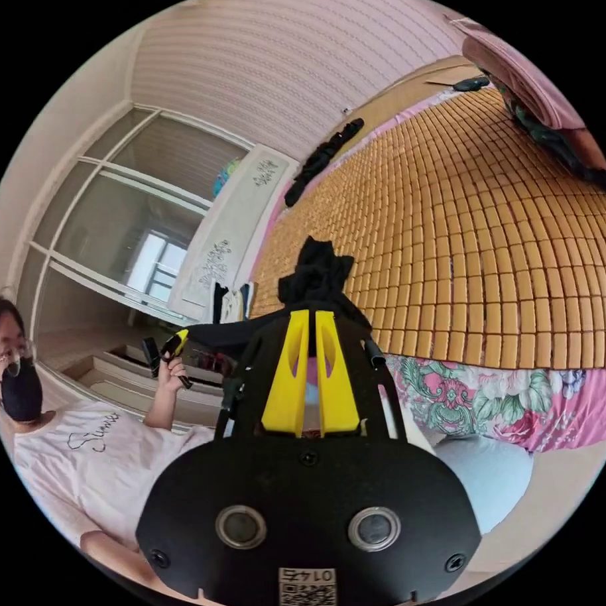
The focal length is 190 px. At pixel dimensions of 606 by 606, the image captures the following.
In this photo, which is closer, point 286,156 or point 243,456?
point 243,456

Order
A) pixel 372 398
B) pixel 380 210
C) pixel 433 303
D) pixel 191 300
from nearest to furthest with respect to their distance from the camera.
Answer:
pixel 372 398
pixel 433 303
pixel 380 210
pixel 191 300

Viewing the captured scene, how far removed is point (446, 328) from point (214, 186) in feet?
6.105

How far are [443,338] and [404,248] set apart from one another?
16.8 cm

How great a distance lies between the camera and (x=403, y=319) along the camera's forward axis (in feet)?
0.820

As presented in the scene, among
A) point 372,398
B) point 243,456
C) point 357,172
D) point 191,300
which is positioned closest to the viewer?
point 243,456

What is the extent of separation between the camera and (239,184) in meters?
1.285

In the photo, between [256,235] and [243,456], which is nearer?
[243,456]

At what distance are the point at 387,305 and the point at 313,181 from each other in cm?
91.0

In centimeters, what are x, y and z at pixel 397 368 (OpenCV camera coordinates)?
(13.6, 9.5, 23.6)

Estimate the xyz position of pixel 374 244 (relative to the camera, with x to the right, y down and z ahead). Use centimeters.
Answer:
(14.7, -12.3, 35.8)

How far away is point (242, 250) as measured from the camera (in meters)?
1.285

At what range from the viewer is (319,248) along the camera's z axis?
0.497m

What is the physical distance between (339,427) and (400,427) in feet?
0.075

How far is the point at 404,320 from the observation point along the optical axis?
0.814 feet

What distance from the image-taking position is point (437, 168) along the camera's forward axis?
0.836 ft

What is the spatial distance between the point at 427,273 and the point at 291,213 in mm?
929

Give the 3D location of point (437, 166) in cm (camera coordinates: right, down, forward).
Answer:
(26.9, -28.4, 25.5)

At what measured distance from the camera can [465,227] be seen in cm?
19.5

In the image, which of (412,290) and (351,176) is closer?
(412,290)

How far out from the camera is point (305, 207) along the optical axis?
0.824 metres

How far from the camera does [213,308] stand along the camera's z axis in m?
0.872

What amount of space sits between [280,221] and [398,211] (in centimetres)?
95.4
